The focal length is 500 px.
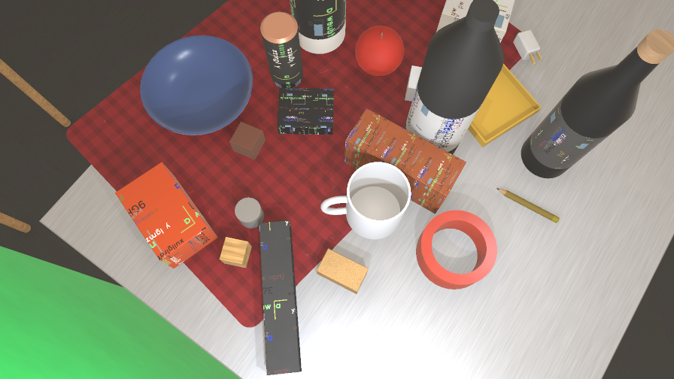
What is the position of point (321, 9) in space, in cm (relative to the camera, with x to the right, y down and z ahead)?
(-2.3, -26.6, 74.5)

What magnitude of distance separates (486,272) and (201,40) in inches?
22.26

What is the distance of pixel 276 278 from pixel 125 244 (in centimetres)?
24.0

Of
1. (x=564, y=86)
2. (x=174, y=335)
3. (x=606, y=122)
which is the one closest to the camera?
(x=606, y=122)

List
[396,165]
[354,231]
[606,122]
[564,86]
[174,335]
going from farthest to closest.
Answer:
1. [174,335]
2. [564,86]
3. [354,231]
4. [396,165]
5. [606,122]

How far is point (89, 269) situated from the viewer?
62.35 inches

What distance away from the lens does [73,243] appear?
75.0 cm

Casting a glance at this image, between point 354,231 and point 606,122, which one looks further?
point 354,231

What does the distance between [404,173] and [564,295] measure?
29.4cm

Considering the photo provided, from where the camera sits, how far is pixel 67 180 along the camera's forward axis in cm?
167.8

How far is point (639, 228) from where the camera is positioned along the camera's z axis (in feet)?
2.481

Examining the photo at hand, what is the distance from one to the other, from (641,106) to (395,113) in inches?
15.81

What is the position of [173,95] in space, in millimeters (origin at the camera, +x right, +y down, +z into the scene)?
(-266, -152, 821)

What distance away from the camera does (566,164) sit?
0.725m

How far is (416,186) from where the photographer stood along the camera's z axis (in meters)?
0.708

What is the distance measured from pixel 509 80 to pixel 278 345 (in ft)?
1.818

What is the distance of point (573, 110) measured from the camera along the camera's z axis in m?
0.623

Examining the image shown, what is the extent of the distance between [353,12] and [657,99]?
523 mm

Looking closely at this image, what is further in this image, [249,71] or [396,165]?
[249,71]

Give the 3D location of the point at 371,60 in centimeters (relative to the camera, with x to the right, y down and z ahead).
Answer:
(5.4, -20.0, 78.3)

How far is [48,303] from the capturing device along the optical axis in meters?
0.635

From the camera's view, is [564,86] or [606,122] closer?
[606,122]

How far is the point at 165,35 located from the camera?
1859mm
